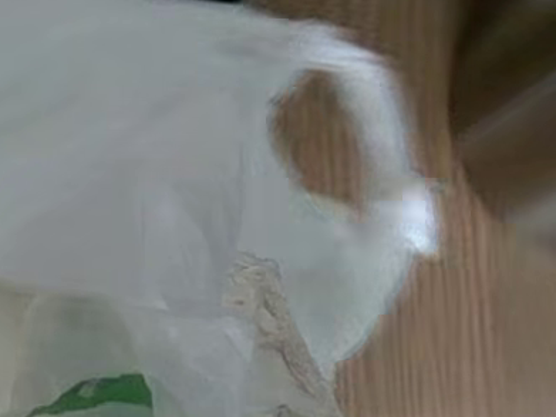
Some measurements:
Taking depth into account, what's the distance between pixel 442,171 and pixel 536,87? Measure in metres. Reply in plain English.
That's roughly 0.135 metres.

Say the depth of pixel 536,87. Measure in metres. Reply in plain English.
Looks like 0.660 metres.

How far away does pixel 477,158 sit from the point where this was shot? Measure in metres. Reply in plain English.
That's 0.757 metres.

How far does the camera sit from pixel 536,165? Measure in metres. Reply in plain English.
0.691 metres or so.

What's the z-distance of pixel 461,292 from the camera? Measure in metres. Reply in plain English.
I'd say 0.766 metres.

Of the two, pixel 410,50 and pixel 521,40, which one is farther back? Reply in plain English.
Pixel 410,50 lies farther out.

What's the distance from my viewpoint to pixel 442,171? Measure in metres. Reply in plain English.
0.780 metres from the camera.

